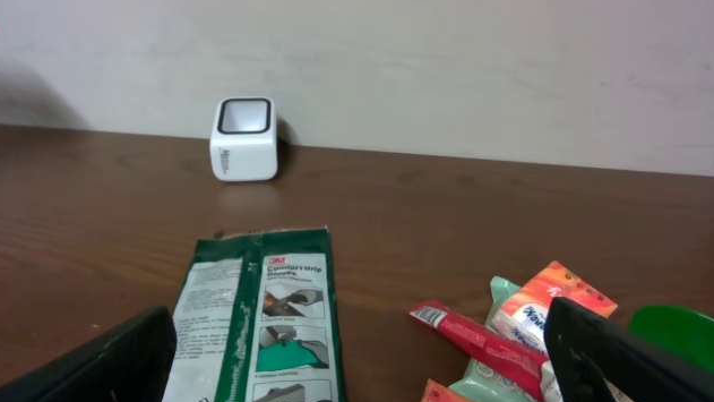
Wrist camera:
distance the spot at pixel x=579, y=351 to the plain pale wall seen at x=447, y=66 ... 52.2 cm
d(the spot at pixel x=363, y=276, the spot at pixel x=676, y=272) ... 32.6 cm
3D distance between the spot at pixel x=244, y=271 and the spot at pixel x=46, y=184 ... 36.3 cm
the plain pale wall seen at x=447, y=66 distance to camera ... 54.1 cm
range to the spot at pixel x=654, y=377 ... 6.3 cm
distance from camera to the spot at pixel x=363, y=276 ... 36.2 cm
